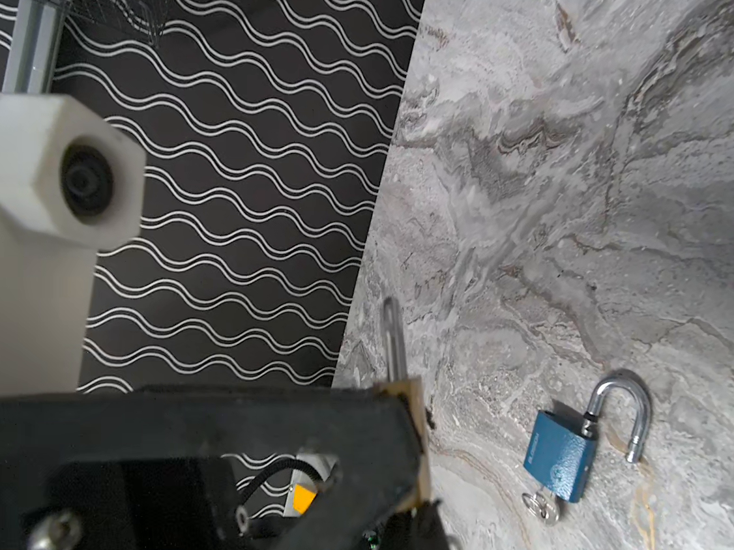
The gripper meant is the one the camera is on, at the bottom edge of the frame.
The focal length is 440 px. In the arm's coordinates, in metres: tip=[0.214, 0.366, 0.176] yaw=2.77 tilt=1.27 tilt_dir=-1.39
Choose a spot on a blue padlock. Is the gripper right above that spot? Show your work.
Blue padlock: pixel (562, 441)
Where the gripper would land: (408, 531)
Error right in the picture ≈ -0.084 m (measured parallel to the ground, though from here the point appears right of the landing spot)
Error up in the picture ≈ 0.040 m
Picture right, in the arm's axes = (cos(yaw), sin(yaw)) = (cos(2.77), sin(2.77)) = (-0.932, 0.363)
Picture up, in the arm's axes = (-sin(yaw), cos(yaw)) = (-0.363, -0.932)
Move = error right × picture right + error up × picture up = -0.084 × (-0.932, 0.363) + 0.040 × (-0.363, -0.932) = (0.064, -0.068) m
New position = tip + move = (0.214, 0.366) + (0.064, -0.068) = (0.278, 0.298) m
Length of the move = √(0.064² + (-0.068)²) = 0.093 m
Lined up (within 0.02 m)? 0.093 ≥ 0.02, so no
